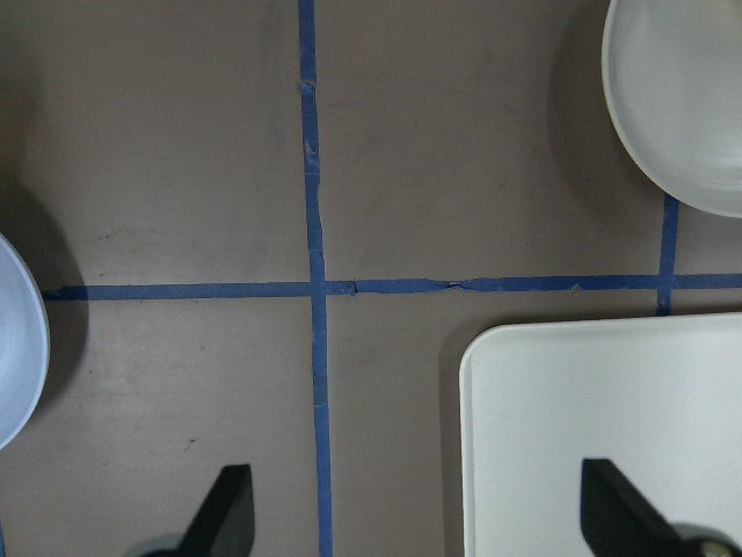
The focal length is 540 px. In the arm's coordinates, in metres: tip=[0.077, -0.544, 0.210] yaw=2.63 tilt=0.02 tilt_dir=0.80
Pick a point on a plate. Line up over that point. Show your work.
Plate: at (670, 51)
Going straight down, the gripper lands at: (393, 328)
Error right in the image ≈ 0.176 m
Error up in the image ≈ 0.177 m
Image right, in the arm's axes = (cos(yaw), sin(yaw)) = (cos(2.63), sin(2.63)) = (-0.872, 0.490)
Image up, in the arm's axes = (-sin(yaw), cos(yaw)) = (-0.490, -0.872)
Move = error right × image right + error up × image up = 0.176 × (-0.872, 0.490) + 0.177 × (-0.490, -0.872) = (-0.240, -0.068) m
New position = tip + move = (0.077, -0.544) + (-0.240, -0.068) = (-0.163, -0.612) m
Distance to move = √((-0.240)² + (-0.068)²) = 0.249 m
Lined up before the move (within 0.02 m)? 0.249 ≥ 0.02, so no
